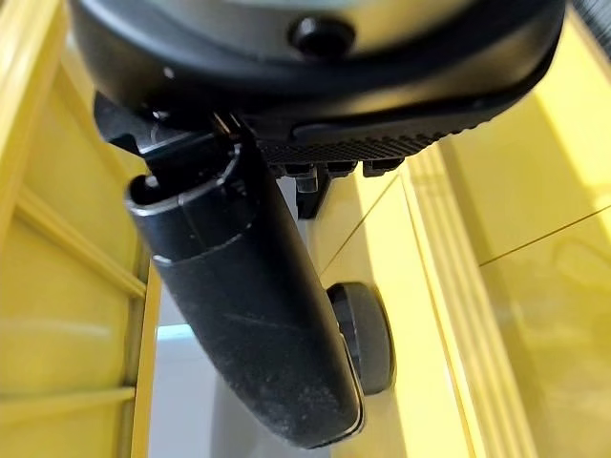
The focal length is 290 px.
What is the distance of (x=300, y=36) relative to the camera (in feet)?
0.141

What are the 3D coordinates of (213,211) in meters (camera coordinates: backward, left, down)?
(-0.065, 0.021, -0.006)

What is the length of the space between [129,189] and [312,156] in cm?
4.5

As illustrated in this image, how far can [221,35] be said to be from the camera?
0.143 ft

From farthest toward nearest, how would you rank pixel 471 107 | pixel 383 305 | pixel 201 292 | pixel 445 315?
pixel 383 305, pixel 445 315, pixel 201 292, pixel 471 107

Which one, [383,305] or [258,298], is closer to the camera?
[258,298]

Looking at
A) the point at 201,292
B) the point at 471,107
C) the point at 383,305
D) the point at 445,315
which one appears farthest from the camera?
the point at 383,305

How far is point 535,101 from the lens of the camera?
1.871 feet

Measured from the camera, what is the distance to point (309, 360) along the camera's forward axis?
0.088m

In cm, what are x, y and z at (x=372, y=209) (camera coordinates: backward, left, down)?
(-40.4, -9.4, -4.0)

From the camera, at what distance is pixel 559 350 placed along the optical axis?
534 millimetres

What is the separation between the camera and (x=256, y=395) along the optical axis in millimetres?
92

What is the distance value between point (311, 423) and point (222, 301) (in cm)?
5.8

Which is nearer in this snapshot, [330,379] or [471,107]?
[471,107]

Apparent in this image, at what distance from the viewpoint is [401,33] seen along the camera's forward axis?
0.139 feet

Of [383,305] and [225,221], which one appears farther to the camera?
[383,305]

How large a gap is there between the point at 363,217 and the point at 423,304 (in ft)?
0.593

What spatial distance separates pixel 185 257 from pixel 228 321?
0.071 feet

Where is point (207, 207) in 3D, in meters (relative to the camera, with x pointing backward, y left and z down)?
(-0.064, 0.022, -0.007)

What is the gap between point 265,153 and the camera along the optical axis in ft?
0.241

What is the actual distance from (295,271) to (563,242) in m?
0.648

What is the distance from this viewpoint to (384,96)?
0.049 m
